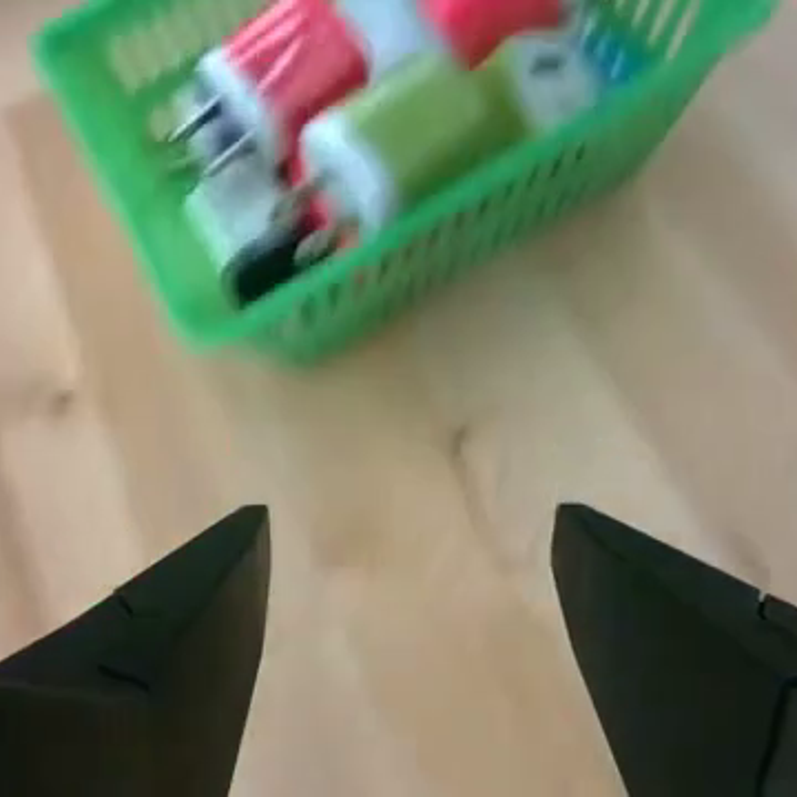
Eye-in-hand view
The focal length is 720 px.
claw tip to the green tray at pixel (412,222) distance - 7 cm
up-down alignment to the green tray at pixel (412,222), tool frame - 4 cm up
